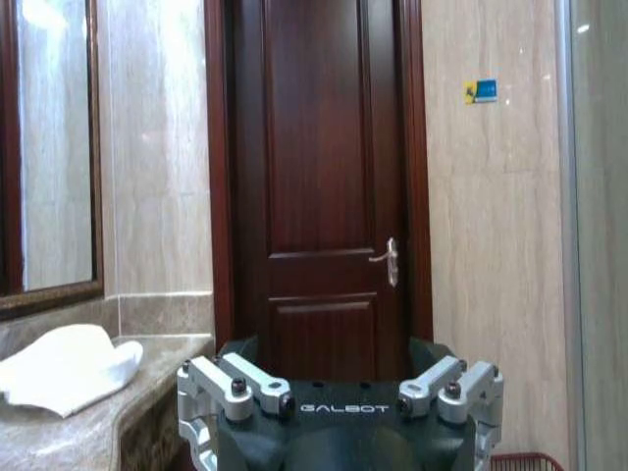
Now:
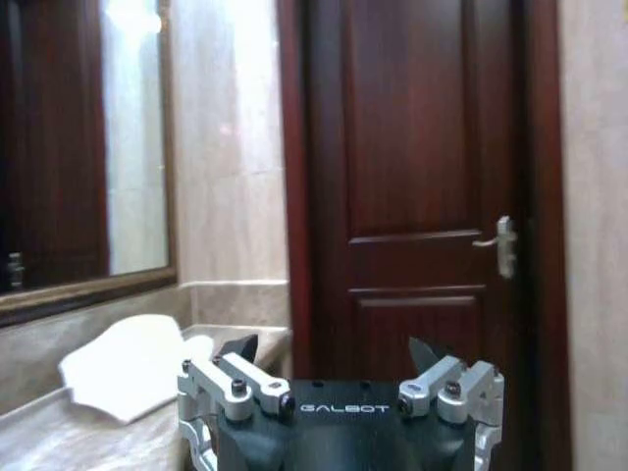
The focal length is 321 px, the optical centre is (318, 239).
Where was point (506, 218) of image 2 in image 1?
[392, 239]
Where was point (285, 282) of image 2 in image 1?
[209, 292]
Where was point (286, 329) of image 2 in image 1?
[210, 335]
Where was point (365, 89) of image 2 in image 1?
[284, 128]
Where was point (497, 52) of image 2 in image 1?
[385, 110]
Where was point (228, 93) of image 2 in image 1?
[157, 119]
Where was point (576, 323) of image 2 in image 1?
[437, 319]
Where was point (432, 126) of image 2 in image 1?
[337, 163]
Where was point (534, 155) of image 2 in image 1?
[409, 193]
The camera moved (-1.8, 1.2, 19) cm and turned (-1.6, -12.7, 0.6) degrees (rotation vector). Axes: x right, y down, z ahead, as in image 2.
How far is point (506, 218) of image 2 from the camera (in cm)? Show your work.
Match in image 1: (392, 239)
Lens distortion: small
With the camera's turn undone = (392, 239) rotated by (1.6, 12.7, -0.6) degrees = (472, 228)
Disparity in x = 472 - 506 = -34 px
Pixels from centre = 472 - 318 = 154 px
Depth = (focal length × move right - pixels from centre × move ahead) / disparity = (321 × (-1.8) - 154 × 19) / (-34) = (-577.8 - 2926) / (-34) = -3503.8 / (-34) = 103.1 cm
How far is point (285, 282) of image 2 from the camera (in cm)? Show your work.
Match in image 1: (209, 292)
Lens distortion: small, but non-square pixels can throw off triangulation
Depth by eye ≈ 108.7 cm
